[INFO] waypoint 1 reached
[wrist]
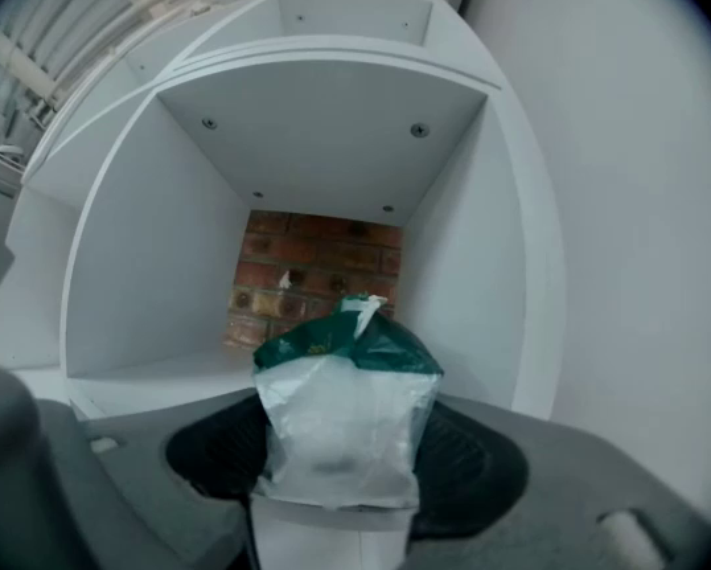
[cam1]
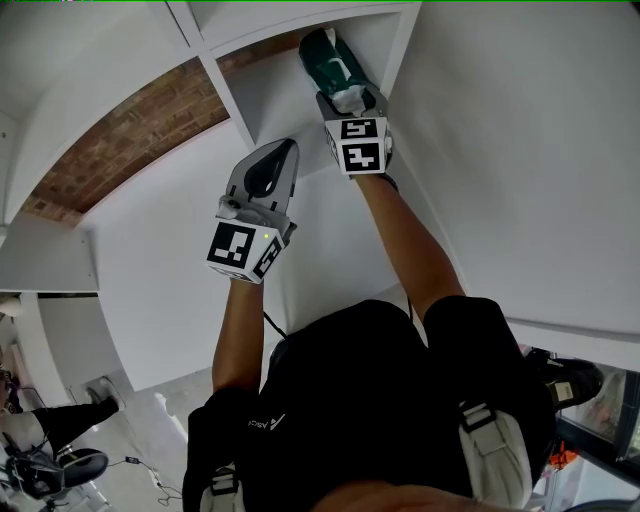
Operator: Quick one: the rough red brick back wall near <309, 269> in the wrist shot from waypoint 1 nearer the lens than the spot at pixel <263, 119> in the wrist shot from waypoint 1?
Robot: No
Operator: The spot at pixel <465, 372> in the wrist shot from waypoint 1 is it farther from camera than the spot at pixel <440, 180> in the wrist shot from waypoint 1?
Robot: No
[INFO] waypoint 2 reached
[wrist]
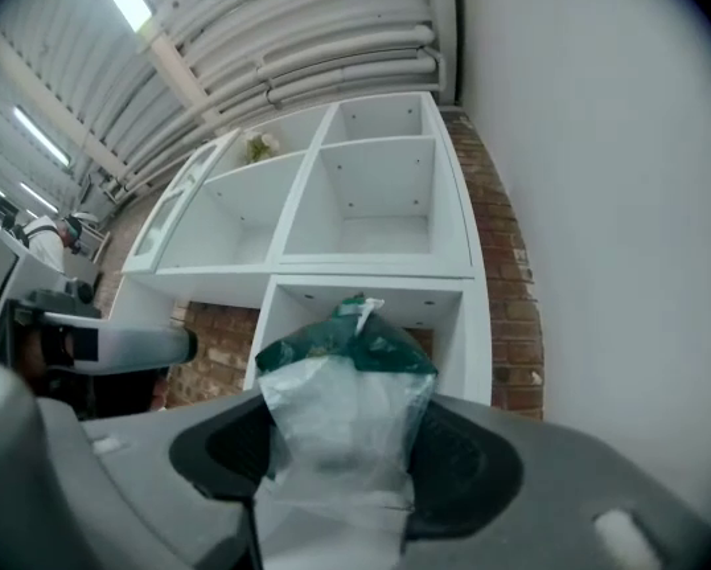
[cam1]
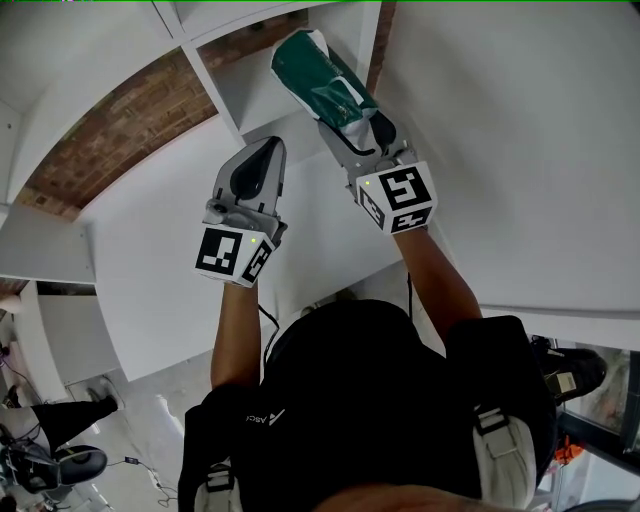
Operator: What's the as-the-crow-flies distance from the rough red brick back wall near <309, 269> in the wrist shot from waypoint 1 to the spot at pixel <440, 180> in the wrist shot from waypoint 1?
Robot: The distance is about 286 millimetres.
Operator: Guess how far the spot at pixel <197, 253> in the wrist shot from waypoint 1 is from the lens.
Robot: 196 millimetres.
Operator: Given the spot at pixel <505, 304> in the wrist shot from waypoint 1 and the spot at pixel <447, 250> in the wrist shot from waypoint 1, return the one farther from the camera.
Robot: It would be the spot at pixel <447, 250> in the wrist shot from waypoint 1.
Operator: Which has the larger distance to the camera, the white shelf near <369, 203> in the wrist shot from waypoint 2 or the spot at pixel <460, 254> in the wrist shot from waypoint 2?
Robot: The white shelf near <369, 203> in the wrist shot from waypoint 2, it's more distant.
